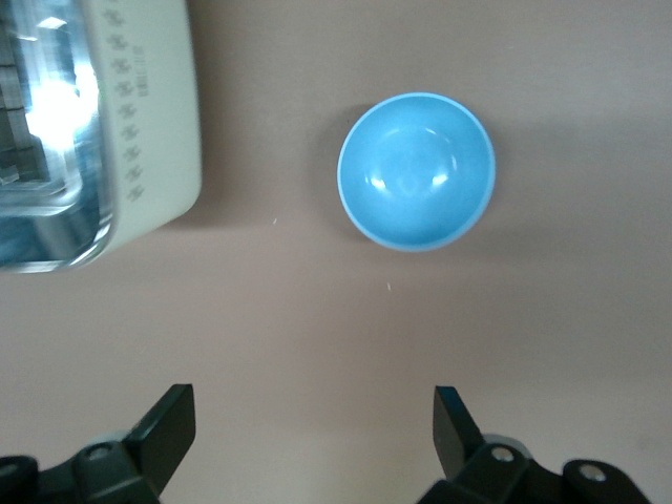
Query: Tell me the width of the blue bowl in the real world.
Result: 137 mm.
